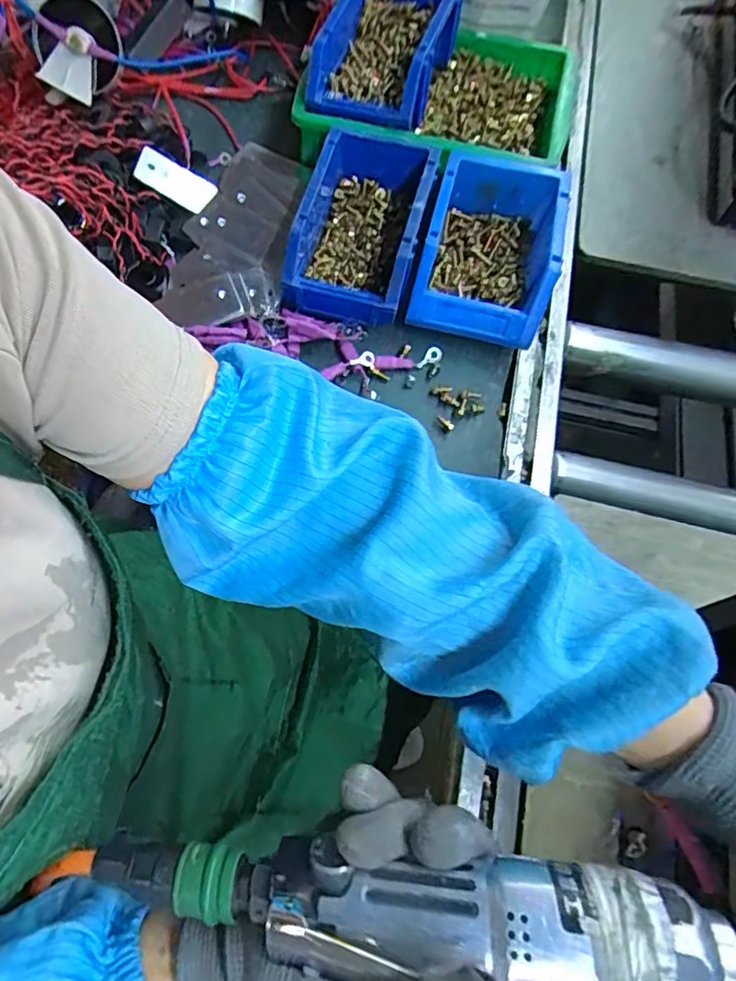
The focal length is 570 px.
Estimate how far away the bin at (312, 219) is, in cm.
50.5
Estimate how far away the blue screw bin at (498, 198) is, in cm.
49.5
